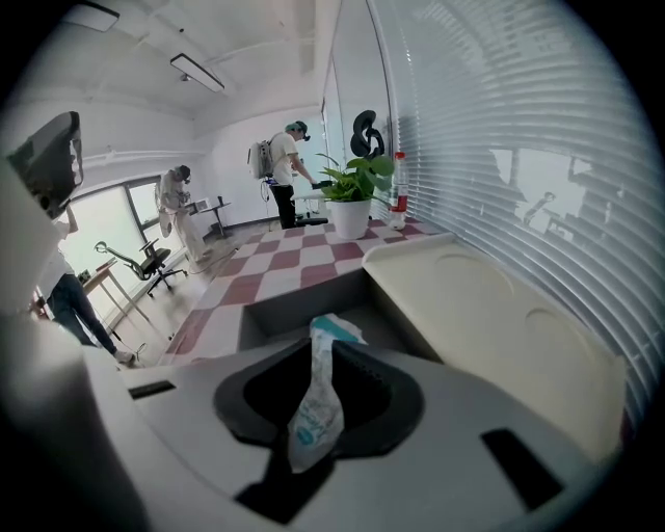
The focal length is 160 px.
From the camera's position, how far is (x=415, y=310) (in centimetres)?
10.5

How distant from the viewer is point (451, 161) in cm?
34.1

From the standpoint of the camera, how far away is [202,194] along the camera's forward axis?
316.8 centimetres

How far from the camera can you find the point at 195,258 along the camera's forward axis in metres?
2.241

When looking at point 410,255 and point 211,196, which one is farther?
point 211,196

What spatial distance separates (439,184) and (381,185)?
0.330 metres

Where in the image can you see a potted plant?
[351, 197]

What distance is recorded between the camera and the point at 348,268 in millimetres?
286

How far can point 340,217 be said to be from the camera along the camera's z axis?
37.2 cm

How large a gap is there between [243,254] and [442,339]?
44.2 cm

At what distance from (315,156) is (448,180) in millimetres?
3486

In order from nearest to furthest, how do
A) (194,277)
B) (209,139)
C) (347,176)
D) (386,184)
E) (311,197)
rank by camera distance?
(386,184)
(347,176)
(311,197)
(194,277)
(209,139)

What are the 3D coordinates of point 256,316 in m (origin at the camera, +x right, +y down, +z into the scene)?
(-0.071, 0.052, 0.148)

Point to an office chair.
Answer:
[152, 264]

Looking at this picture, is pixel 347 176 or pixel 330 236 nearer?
pixel 347 176

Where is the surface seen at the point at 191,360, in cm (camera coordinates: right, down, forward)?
(-16.6, 11.7, 14.0)

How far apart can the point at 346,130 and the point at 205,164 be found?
3682 mm

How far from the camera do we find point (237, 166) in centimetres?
299.7

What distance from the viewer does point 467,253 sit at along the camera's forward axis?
0.502 feet

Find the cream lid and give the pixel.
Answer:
[488, 334]
